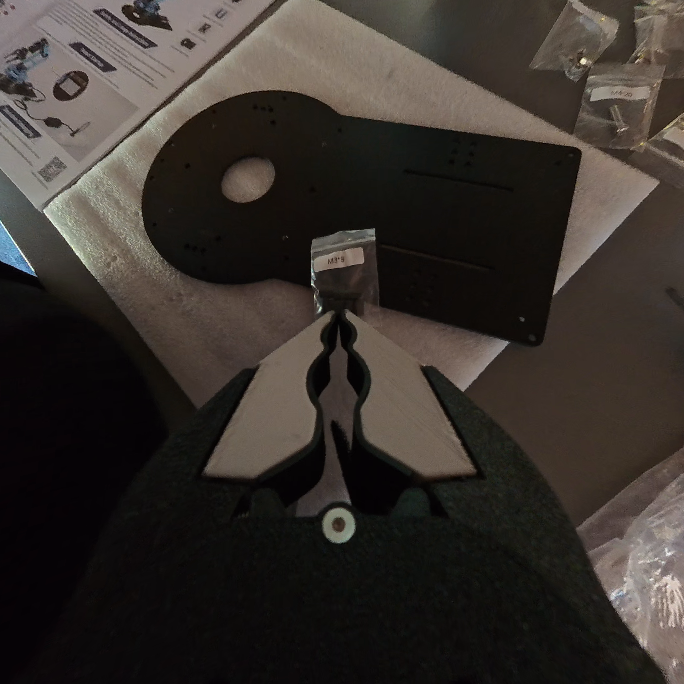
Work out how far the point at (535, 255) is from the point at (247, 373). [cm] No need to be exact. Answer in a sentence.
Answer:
The 3D distance between the point at (535, 255) and the point at (247, 373) comes to 17 cm.
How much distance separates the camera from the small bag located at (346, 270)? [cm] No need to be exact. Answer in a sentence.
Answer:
The small bag located at (346, 270) sits 17 cm from the camera.
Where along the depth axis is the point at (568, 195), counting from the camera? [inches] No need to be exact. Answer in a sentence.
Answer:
Measured from the camera, the point at (568, 195) is 7 in away.
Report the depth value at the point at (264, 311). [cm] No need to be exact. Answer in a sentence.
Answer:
The depth of the point at (264, 311) is 18 cm.
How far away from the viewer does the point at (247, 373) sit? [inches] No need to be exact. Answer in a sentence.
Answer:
The point at (247, 373) sits 4 in from the camera.
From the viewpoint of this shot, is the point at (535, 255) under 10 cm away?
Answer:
No
